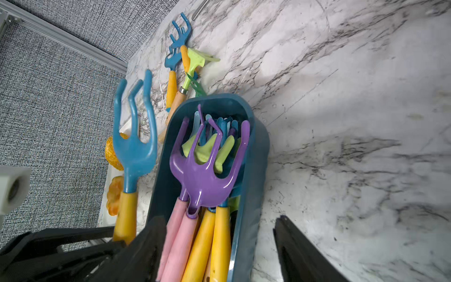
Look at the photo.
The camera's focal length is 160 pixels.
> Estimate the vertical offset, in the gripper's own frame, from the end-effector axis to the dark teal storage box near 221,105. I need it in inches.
up by 1.2
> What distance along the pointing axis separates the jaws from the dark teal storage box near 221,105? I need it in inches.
5.6
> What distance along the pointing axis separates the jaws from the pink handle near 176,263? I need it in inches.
1.5
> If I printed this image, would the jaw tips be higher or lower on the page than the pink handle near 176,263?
higher
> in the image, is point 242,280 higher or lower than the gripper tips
lower
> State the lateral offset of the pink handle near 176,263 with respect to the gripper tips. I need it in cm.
left by 5.1
